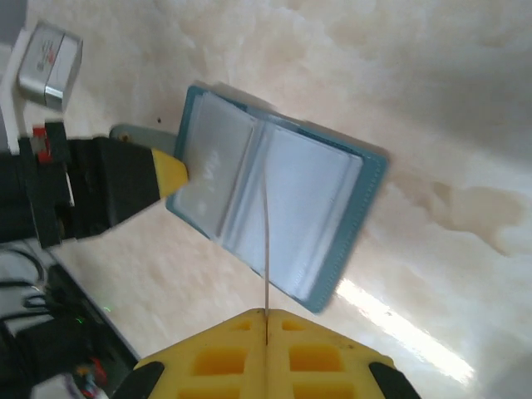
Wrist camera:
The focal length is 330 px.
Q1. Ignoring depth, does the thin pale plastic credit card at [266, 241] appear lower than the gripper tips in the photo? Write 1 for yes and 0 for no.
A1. 0

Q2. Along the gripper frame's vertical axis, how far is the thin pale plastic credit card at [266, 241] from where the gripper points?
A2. down: 4.6 cm

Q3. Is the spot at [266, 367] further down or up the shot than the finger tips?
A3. down

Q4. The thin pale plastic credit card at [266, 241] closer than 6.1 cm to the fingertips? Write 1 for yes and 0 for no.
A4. 0

